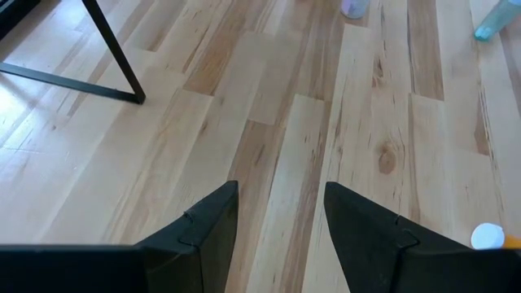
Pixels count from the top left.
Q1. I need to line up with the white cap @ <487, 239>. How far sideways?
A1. 18.4 centimetres to the right

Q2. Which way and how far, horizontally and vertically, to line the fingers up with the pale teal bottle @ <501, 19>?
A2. 29.6 centimetres to the right, 9.7 centimetres up

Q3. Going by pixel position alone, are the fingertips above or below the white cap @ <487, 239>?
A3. above

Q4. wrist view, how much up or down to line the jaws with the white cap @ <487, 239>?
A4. 9.5 centimetres down

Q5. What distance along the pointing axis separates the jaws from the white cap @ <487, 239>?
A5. roughly 8.9 centimetres

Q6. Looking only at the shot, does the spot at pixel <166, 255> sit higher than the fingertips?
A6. no

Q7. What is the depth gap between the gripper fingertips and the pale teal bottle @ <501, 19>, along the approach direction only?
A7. roughly 27.7 centimetres

